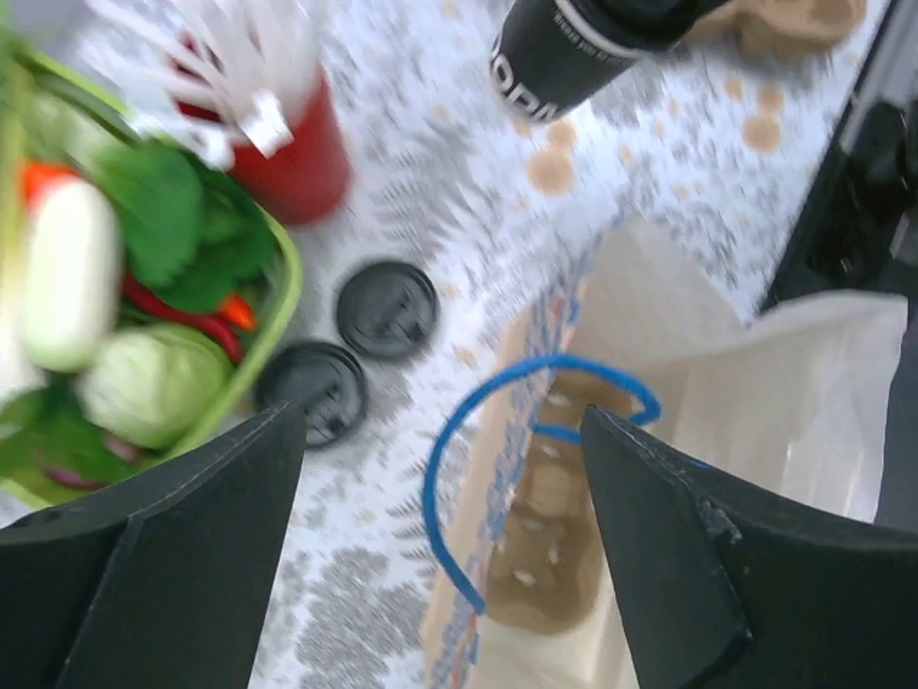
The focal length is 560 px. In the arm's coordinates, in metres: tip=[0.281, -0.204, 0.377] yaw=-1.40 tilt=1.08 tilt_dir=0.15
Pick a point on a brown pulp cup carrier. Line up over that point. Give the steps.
Brown pulp cup carrier: at (547, 567)
Spot straight below the gripper: (428, 450)
Offset right in the picture ≈ 0.103 m
Offset up in the picture ≈ -0.099 m
Picture right, in the arm's axes = (cos(yaw), sin(yaw)) = (cos(-1.40), sin(-1.40)) = (0.170, -0.985)
Picture up, in the arm's axes = (-sin(yaw), cos(yaw)) = (0.985, 0.170)
Move = offset right · picture right + offset up · picture up = 0.103 · (0.170, -0.985) + (-0.099) · (0.985, 0.170) = (-0.080, -0.118) m
Target = tip + move = (0.281, -0.204) + (-0.080, -0.118) = (0.201, -0.322) m
Distance to move = √((-0.080)² + (-0.118)²) = 0.143 m
Lined up to begin with (within 0.02 m)? 0.143 ≥ 0.02, so no
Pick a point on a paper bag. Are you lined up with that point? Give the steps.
Paper bag: at (776, 401)
Spot straight below the gripper: (428, 450)
Offset right in the picture ≈ 0.190 m
Offset up in the picture ≈ 0.022 m
Picture right, in the arm's axes = (cos(yaw), sin(yaw)) = (cos(-1.40), sin(-1.40)) = (0.170, -0.985)
Picture up, in the arm's axes = (-sin(yaw), cos(yaw)) = (0.985, 0.170)
Move = offset right · picture right + offset up · picture up = 0.190 · (0.170, -0.985) + 0.022 · (0.985, 0.170) = (0.054, -0.183) m
Target = tip + move = (0.281, -0.204) + (0.054, -0.183) = (0.335, -0.387) m
Distance to move = √(0.054² + (-0.183)²) = 0.191 m
Lined up (within 0.02 m)? 0.191 ≥ 0.02, so no
